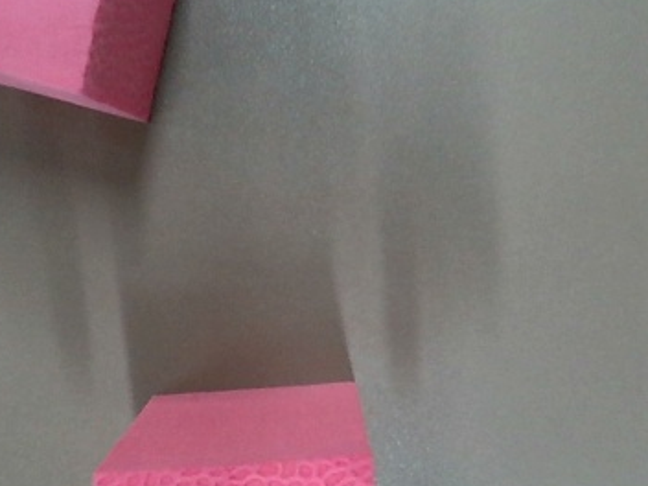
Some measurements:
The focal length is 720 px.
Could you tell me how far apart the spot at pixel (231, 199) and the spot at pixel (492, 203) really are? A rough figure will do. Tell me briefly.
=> About 7 centimeters, straight-line.
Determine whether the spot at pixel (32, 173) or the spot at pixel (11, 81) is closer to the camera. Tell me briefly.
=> The spot at pixel (11, 81), by the look of it.
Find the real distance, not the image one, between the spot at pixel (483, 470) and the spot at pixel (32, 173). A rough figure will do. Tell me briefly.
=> Close to 16 centimeters.
